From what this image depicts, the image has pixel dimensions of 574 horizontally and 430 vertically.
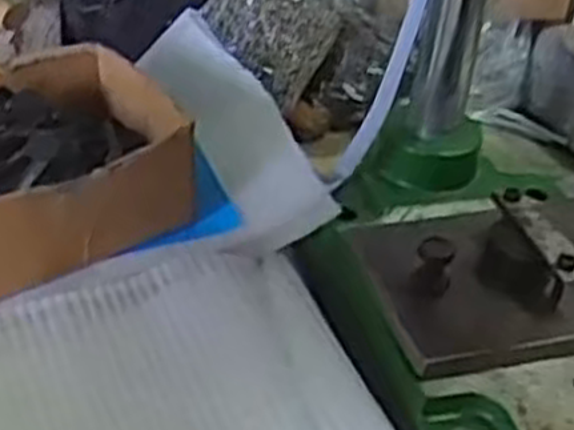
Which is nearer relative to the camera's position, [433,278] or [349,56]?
[433,278]

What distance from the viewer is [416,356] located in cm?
48.7

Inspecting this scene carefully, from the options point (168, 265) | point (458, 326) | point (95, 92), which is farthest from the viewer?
point (95, 92)

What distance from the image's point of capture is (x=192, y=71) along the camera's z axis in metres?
0.65

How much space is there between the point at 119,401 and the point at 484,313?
0.582 ft

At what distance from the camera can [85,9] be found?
0.67m

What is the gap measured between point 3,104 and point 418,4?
244 mm

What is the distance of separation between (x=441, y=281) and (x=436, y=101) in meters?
0.11

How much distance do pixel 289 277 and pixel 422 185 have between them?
0.10 meters

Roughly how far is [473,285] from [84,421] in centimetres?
19.7

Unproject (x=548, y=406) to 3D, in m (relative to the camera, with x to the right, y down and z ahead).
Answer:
(0.114, 0.084, 0.478)

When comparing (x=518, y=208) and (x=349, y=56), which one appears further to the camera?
(x=349, y=56)

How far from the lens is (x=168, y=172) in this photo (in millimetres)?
548

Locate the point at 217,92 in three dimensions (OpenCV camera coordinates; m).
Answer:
(-0.043, -0.076, 0.646)

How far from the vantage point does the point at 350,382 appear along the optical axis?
1.660 feet

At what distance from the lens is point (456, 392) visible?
0.48 m

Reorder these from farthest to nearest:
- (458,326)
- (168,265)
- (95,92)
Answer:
(95,92) → (168,265) → (458,326)

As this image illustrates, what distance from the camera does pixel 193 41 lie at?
65.4 centimetres

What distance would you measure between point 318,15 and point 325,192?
0.15 meters

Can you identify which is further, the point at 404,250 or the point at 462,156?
the point at 462,156

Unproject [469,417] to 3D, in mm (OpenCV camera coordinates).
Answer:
(80, 90, 482)

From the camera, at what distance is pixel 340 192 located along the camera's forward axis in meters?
0.60

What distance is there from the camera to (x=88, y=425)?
490 millimetres
